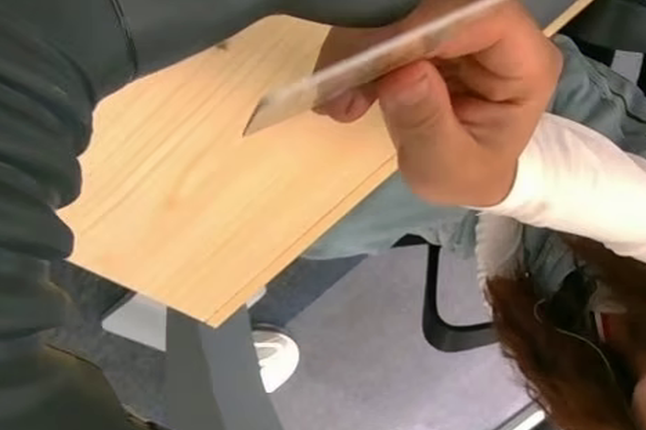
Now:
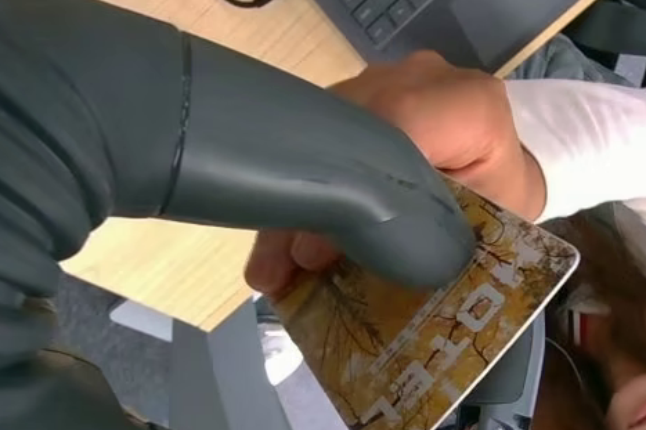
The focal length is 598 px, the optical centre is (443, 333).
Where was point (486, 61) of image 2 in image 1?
hidden
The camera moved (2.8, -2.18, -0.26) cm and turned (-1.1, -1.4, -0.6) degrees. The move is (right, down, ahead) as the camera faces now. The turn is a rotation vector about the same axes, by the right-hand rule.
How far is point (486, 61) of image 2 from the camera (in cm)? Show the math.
Match in image 1: hidden, so can't triangulate
Estimated depth: about 59.3 cm
